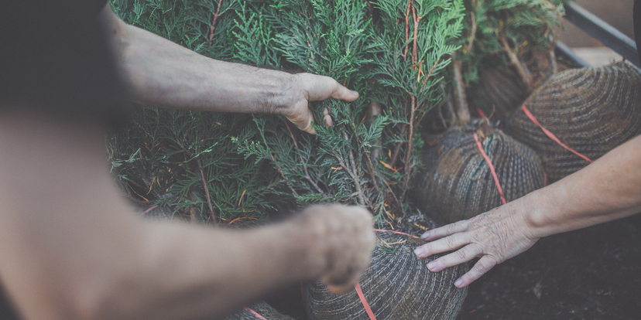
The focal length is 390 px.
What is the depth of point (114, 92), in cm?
34.0
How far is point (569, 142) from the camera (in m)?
0.691
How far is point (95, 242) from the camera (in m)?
0.289
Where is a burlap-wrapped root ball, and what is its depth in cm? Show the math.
Location: (473, 175)
Opposite edges: (413, 193), (535, 154)
Size in the image = sqrt((535 - 413)^2 + (193 - 154)^2) = 128 px
Real size: about 21.0 cm
Depth = focal length * real size / size in the image = 390 * 21.0 / 128 = 64.0 cm
